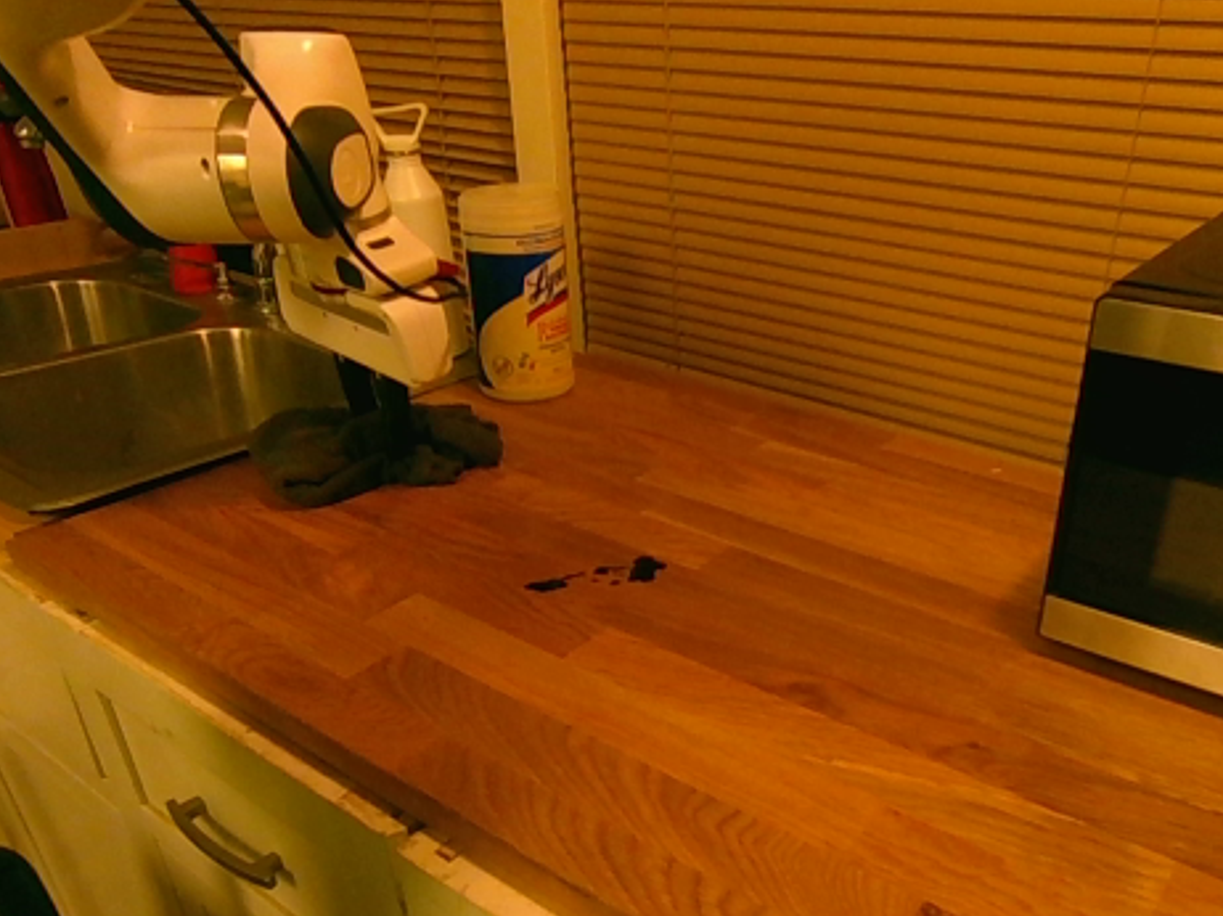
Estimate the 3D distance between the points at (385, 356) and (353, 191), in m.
0.145
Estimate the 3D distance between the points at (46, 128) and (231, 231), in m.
0.115
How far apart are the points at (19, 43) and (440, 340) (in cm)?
32.9
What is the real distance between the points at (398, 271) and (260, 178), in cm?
12.8
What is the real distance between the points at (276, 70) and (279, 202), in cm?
9.8
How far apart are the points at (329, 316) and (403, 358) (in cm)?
10.8
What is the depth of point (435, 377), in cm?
84.4
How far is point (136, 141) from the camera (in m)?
0.682
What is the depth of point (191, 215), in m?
0.703
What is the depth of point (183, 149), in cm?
68.3
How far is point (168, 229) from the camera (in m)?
0.713
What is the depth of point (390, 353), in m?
0.841
